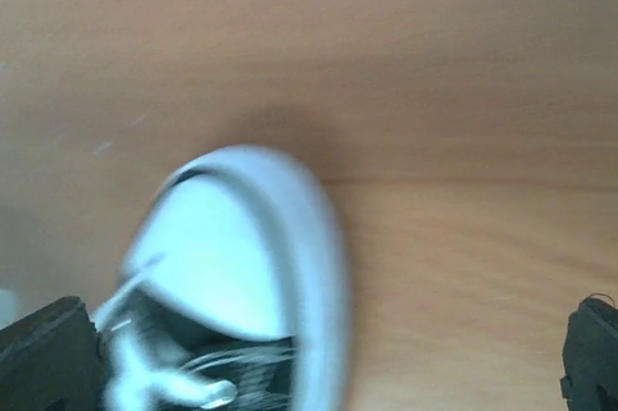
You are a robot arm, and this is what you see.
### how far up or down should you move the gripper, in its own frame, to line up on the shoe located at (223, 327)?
51 mm down

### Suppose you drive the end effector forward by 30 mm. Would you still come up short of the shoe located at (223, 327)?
Yes

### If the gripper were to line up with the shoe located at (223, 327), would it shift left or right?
left

